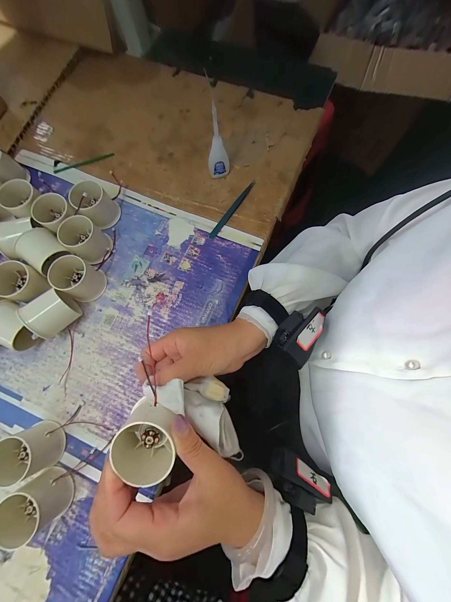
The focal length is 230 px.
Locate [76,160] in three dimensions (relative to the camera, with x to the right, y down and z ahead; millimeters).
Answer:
(-266, -250, 404)

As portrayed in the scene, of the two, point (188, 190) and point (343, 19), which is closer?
point (188, 190)

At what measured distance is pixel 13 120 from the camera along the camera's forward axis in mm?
425

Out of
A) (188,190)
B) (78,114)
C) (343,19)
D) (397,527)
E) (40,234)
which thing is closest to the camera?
(397,527)

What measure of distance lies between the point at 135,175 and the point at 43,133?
0.202 metres

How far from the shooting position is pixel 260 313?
0.853 ft

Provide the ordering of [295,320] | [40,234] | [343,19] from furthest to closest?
1. [343,19]
2. [40,234]
3. [295,320]

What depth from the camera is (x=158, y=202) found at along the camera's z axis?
0.387 metres

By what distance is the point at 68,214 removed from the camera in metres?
0.334

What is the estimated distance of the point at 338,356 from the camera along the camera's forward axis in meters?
0.226

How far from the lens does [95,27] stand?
43.6 centimetres

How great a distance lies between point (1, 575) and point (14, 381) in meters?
0.216

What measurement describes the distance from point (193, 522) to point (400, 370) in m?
0.202

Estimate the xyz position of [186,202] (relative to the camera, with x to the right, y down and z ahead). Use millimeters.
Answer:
(-68, -168, 389)

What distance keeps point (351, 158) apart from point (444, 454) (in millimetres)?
1247

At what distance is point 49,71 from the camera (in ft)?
1.493

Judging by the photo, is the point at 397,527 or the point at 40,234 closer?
the point at 397,527

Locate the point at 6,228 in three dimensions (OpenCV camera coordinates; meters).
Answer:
(-0.305, -0.101, 0.316)

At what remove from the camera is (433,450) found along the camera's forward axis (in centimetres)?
15.8

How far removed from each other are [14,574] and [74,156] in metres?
0.596

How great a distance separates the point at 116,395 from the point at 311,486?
25.9 centimetres

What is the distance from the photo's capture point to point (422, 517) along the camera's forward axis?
150 millimetres
